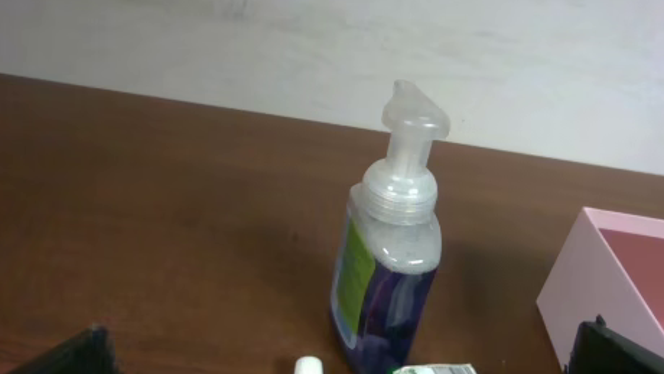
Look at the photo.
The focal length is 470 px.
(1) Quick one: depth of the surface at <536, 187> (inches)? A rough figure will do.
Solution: 22
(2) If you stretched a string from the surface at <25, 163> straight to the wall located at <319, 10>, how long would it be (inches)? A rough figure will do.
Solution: 14
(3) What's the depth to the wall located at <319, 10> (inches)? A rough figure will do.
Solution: 22
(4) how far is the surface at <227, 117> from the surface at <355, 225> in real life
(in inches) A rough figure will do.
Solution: 15
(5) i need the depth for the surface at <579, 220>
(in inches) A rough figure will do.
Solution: 13
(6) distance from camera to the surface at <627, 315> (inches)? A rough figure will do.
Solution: 10
